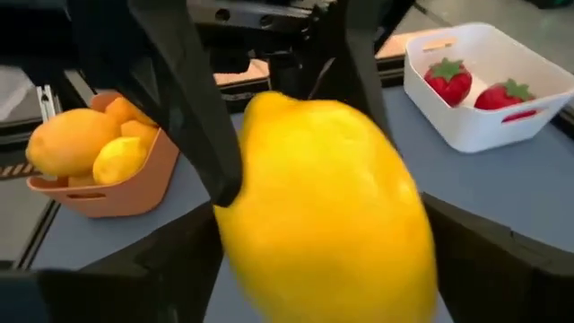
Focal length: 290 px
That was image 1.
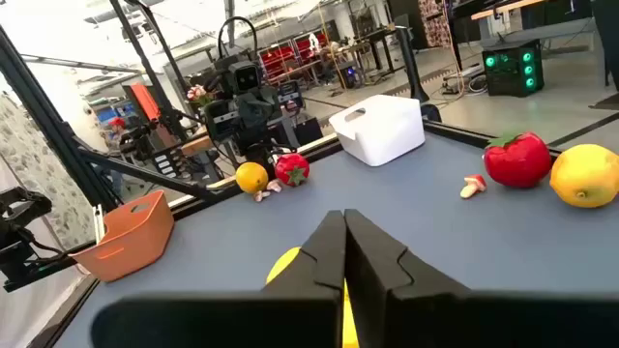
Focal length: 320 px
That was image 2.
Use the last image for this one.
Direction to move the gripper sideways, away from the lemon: left.
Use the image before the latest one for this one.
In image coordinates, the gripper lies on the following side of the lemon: right.
